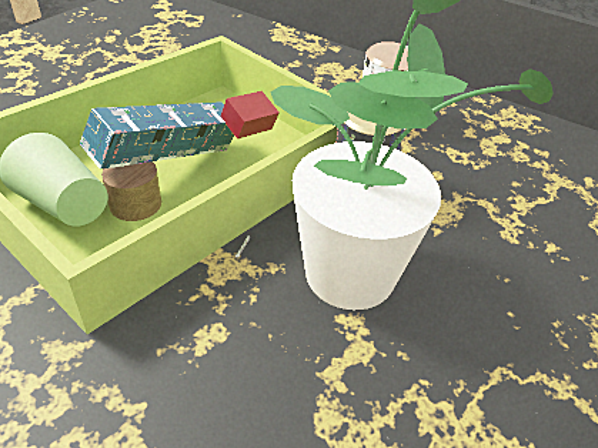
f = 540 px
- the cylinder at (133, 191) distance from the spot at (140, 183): 1 cm
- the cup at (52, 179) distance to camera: 53 cm
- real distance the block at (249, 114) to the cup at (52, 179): 21 cm
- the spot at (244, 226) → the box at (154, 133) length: 13 cm
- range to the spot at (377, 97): 34 cm
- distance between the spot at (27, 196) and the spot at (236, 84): 34 cm
